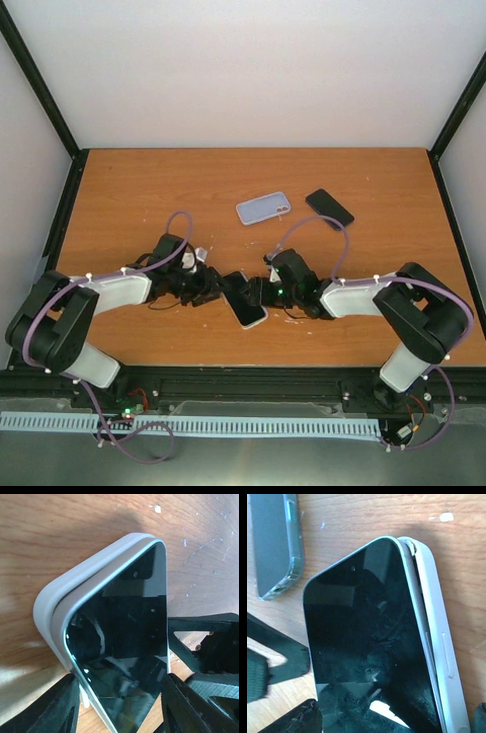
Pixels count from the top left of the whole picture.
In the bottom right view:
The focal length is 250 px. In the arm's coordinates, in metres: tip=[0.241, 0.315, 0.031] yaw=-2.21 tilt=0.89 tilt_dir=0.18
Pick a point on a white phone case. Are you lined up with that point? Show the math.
White phone case: pixel (442, 647)
Spot straight below the gripper: (405, 708)
Error right in the picture ≈ 0.014 m
Error up in the picture ≈ 0.024 m
Picture right, in the arm's axes = (cos(yaw), sin(yaw)) = (cos(-2.21), sin(-2.21)) = (-0.597, -0.803)
Picture up, in the arm's axes = (-sin(yaw), cos(yaw)) = (0.803, -0.597)
Move = error right × picture right + error up × picture up = 0.014 × (-0.597, -0.803) + 0.024 × (0.803, -0.597) = (0.011, -0.026) m
New position = tip + move = (0.241, 0.315) + (0.011, -0.026) = (0.252, 0.289) m
Length of the move = √(0.011² + (-0.026)²) = 0.028 m
Lined up (within 0.02 m)? 0.028 ≥ 0.02, so no
